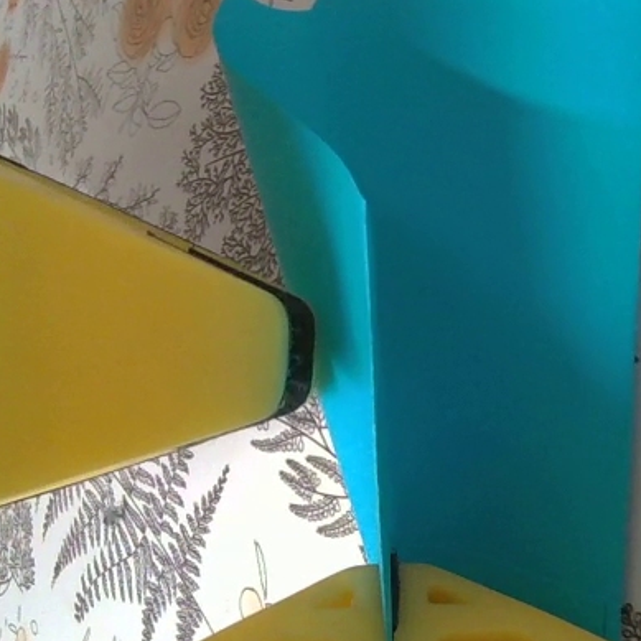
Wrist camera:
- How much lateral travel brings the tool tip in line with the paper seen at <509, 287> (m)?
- 0.017 meters right
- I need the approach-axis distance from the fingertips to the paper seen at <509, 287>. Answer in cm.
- 1.7 centimeters
